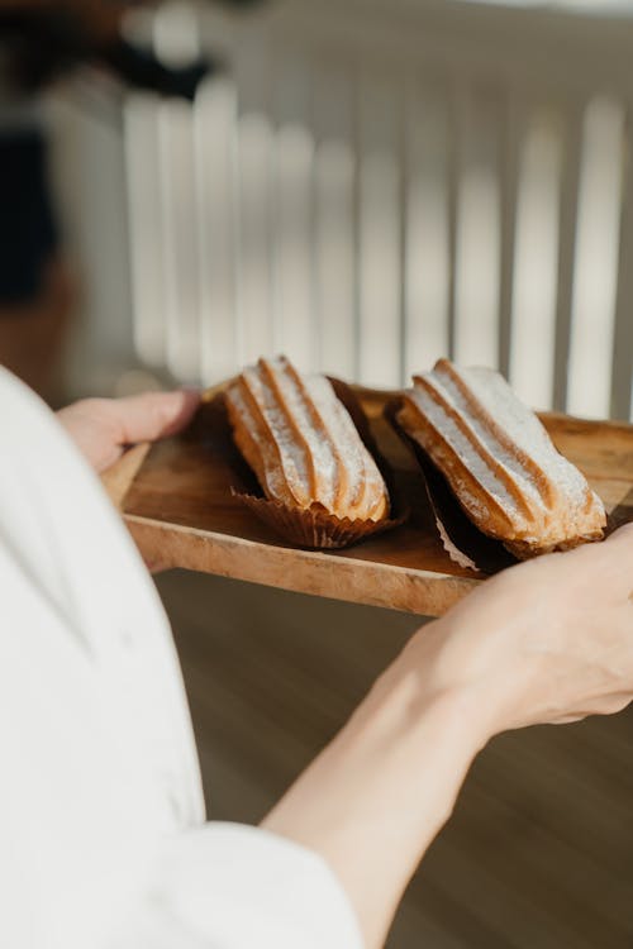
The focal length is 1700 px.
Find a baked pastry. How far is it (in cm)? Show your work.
Position in the image: (500, 461)
Edges: (417, 377), (579, 542)
Apparent span = √((579 - 417)² + (542 - 377)²) = 231 px
Actual span ≈ 10.5 cm
Depth = focal length × actual span / apparent span = 1700 × 10.5 / 231 = 77.3 cm
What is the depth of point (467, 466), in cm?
77.5
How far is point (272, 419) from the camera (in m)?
0.827
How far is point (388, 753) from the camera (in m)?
0.588
